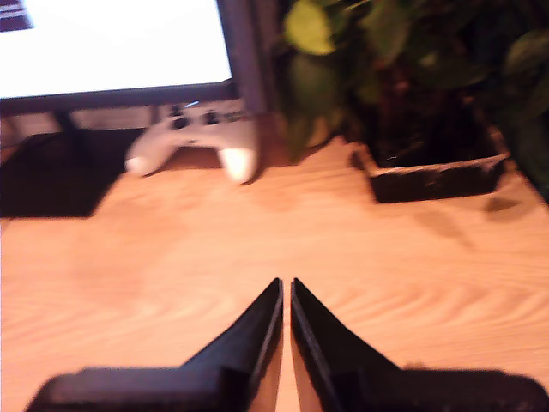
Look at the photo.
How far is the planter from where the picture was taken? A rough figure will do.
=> 35 cm
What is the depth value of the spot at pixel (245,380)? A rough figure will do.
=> 7 cm
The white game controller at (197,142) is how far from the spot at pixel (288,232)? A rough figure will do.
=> 16 cm
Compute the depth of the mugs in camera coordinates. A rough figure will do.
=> No mugs in view
